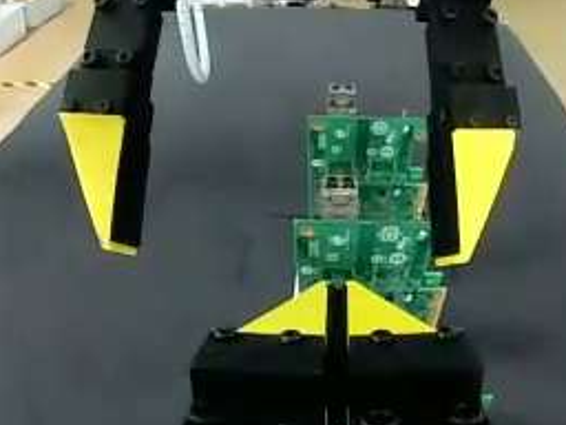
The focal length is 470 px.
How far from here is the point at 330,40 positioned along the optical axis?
2.097ft

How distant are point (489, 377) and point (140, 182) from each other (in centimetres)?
25.0

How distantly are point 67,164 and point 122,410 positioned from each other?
284mm

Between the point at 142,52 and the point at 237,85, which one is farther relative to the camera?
the point at 237,85

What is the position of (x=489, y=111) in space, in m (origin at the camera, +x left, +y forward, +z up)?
(-0.055, 0.115, 0.026)

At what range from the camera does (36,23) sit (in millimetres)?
2862

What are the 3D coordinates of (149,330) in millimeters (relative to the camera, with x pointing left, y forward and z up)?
(96, 318, -86)

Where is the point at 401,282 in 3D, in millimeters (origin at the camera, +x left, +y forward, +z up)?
(-52, 207, -33)

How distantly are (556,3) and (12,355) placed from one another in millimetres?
3640

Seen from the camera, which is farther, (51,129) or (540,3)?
(540,3)

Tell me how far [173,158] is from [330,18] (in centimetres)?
39.5

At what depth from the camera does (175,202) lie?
41.5 cm

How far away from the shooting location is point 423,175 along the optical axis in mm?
259

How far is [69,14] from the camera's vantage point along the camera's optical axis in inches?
117.13

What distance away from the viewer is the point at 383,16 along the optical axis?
70.2cm

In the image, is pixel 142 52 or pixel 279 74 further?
pixel 279 74

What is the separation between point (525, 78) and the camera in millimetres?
537

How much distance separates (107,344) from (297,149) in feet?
0.852

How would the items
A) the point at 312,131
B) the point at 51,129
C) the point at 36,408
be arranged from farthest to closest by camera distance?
the point at 51,129 → the point at 36,408 → the point at 312,131

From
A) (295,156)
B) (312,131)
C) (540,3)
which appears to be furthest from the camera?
(540,3)

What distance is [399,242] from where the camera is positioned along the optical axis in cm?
18.9

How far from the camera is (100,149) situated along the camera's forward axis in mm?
118

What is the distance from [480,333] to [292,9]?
24.54 inches
